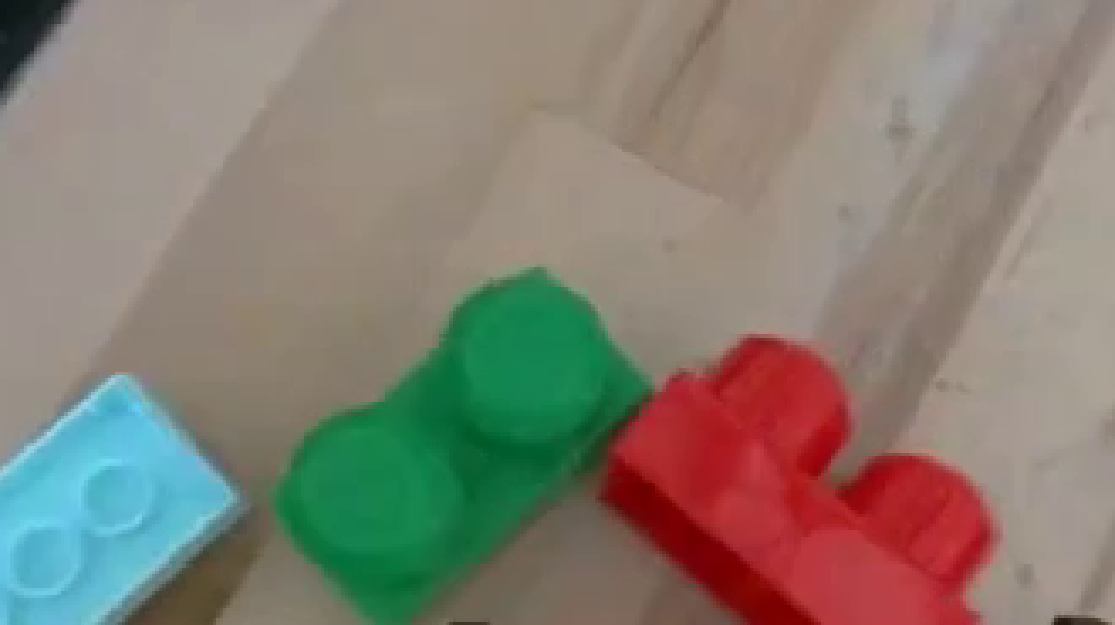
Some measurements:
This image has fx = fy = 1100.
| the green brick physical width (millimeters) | 32 |
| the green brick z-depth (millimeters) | 164 |
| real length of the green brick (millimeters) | 56 |
